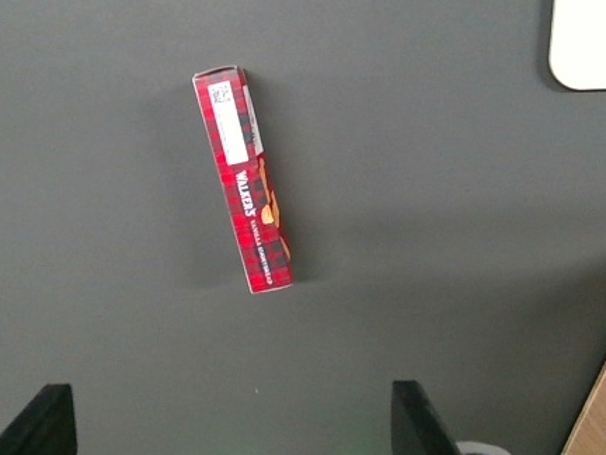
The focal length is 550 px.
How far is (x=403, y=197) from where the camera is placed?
2.000 feet

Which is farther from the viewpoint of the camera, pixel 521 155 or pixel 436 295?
pixel 436 295

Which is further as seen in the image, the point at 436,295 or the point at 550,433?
the point at 550,433

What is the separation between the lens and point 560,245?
628mm

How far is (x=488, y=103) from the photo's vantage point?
58.2 centimetres

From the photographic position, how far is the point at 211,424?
2.271ft

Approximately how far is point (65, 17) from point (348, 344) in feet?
1.59

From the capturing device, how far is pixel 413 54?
1.857 ft

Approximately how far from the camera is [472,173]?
603mm

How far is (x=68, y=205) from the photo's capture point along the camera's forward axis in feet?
1.99

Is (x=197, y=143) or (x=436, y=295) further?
(x=436, y=295)

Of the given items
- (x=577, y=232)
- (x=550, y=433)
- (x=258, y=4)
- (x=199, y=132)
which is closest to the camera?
(x=258, y=4)

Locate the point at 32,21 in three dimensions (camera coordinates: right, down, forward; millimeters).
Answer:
(-285, -217, 549)

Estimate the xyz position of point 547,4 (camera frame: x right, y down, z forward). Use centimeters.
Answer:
(24.6, -22.4, 55.4)

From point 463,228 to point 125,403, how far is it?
1.528 ft

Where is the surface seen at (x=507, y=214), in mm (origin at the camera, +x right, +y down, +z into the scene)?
(225, -15, 617)

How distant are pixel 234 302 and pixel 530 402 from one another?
1.250 feet

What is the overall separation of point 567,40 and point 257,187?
35.2 centimetres

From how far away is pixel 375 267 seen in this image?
63.3 cm

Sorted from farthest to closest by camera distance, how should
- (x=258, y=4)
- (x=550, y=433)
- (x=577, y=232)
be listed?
(x=550, y=433)
(x=577, y=232)
(x=258, y=4)

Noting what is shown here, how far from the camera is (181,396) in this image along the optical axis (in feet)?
2.23

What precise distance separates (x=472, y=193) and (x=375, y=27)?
207 mm

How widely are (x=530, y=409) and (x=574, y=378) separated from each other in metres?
0.06
